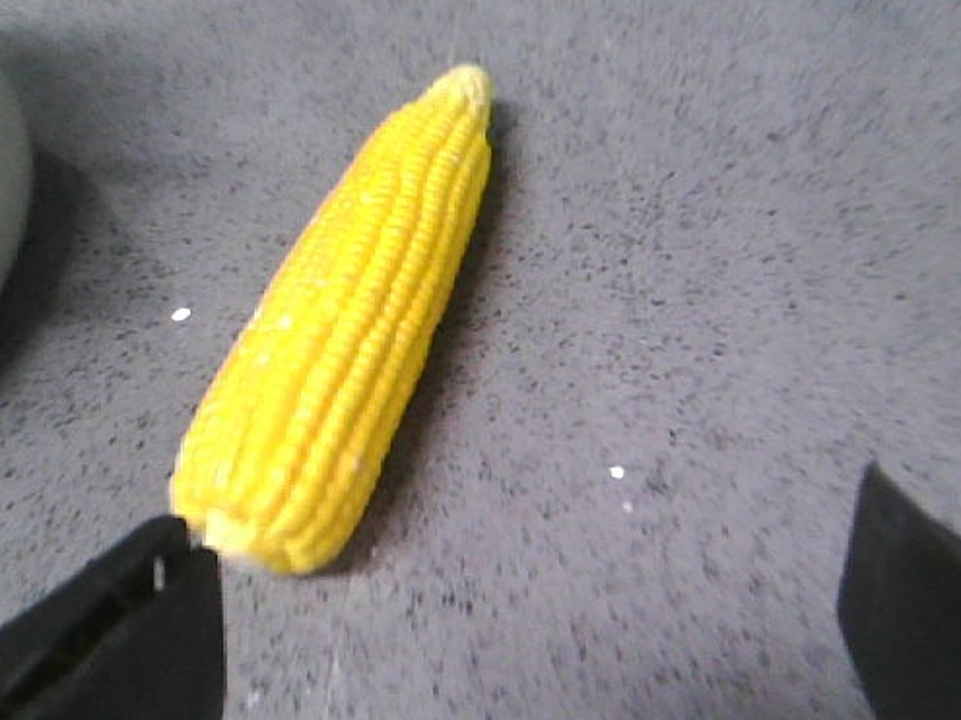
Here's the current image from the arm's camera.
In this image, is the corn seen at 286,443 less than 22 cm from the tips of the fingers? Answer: Yes.
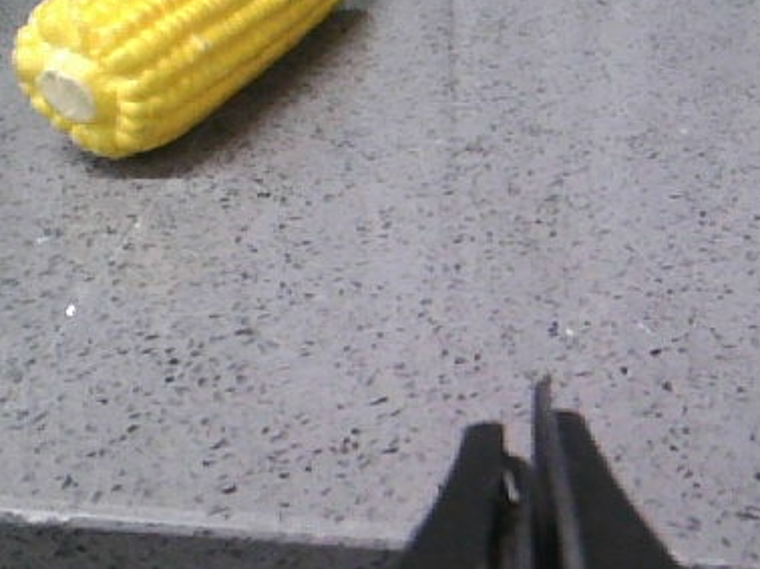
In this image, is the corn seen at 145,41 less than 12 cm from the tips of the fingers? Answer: No.
